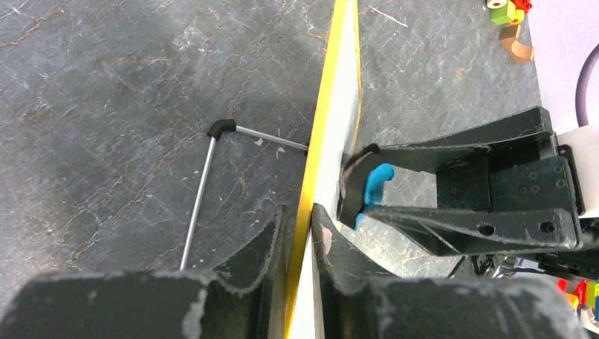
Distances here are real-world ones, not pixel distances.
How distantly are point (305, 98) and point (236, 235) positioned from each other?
15.1cm

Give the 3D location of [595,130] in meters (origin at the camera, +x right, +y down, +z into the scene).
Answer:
(0.187, -0.025, 0.199)

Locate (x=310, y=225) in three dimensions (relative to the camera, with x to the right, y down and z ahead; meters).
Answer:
(0.004, 0.023, 0.134)

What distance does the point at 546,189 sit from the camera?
20.4cm

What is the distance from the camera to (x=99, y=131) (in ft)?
0.761

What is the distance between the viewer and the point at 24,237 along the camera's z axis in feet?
0.697

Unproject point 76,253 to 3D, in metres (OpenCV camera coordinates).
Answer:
(-0.160, 0.060, 0.229)

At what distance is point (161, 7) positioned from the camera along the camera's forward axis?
0.815 ft

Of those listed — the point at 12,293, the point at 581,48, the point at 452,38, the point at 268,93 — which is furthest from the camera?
the point at 581,48

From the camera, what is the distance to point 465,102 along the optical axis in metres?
0.495

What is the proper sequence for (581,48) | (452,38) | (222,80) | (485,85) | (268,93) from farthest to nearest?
(581,48) > (485,85) > (452,38) > (268,93) > (222,80)

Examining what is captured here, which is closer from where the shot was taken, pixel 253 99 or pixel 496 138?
pixel 496 138

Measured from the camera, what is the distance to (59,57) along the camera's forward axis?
21.6cm

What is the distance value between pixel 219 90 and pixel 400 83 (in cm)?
23.9

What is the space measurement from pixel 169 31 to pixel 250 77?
7.4 cm

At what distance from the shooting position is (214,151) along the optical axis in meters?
0.280

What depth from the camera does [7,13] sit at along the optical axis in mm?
201

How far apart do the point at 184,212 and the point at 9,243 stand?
11.1cm

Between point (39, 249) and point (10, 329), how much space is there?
0.791 feet

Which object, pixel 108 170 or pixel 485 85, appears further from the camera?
pixel 485 85

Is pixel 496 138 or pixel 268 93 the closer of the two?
pixel 496 138

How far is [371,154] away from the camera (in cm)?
25.0

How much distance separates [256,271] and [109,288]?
45 millimetres
